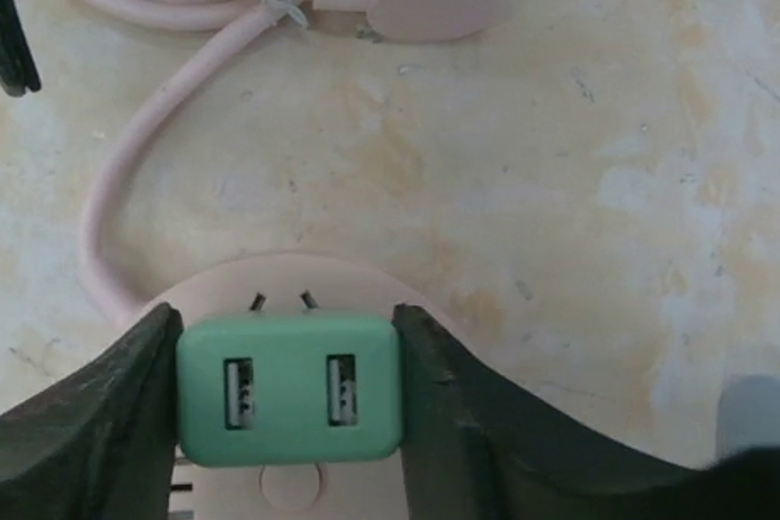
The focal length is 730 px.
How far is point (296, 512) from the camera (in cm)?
16.8
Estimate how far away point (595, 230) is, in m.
0.209
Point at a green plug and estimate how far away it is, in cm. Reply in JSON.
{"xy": [291, 387], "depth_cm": 12.6}
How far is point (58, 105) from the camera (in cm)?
20.4
